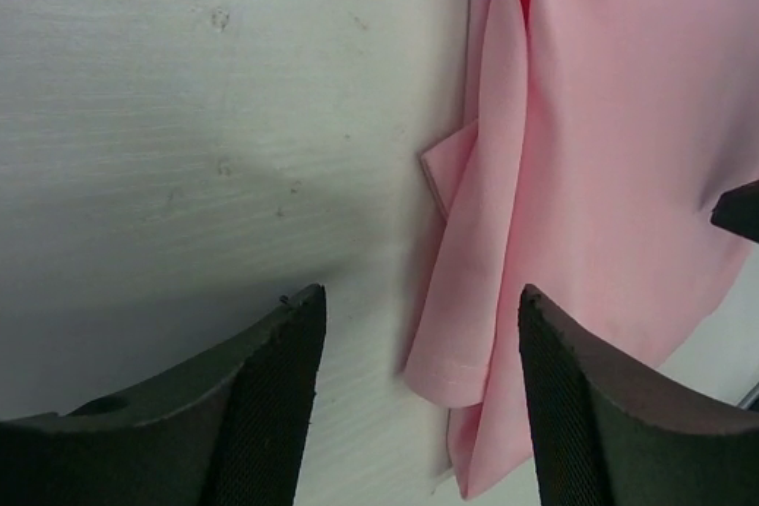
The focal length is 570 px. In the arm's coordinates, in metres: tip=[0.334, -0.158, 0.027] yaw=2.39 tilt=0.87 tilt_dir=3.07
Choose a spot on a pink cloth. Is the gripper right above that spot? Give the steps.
Pink cloth: pixel (650, 34)
Where the gripper would land: (368, 296)
Error right in the image ≈ 0.094 m
Error up in the image ≈ 0.072 m
Image right, in the arm's axes = (cos(yaw), sin(yaw)) = (cos(2.39), sin(2.39)) = (-0.731, 0.683)
Image up, in the arm's axes = (-sin(yaw), cos(yaw)) = (-0.683, -0.731)
Move = error right · image right + error up · image up = 0.094 · (-0.731, 0.683) + 0.072 · (-0.683, -0.731) = (-0.118, 0.012) m
Goal = tip + move = (0.334, -0.158) + (-0.118, 0.012) = (0.216, -0.146) m
Distance to move = √((-0.118)² + 0.012²) = 0.119 m
Lined up (within 0.02 m)? 0.119 ≥ 0.02, so no
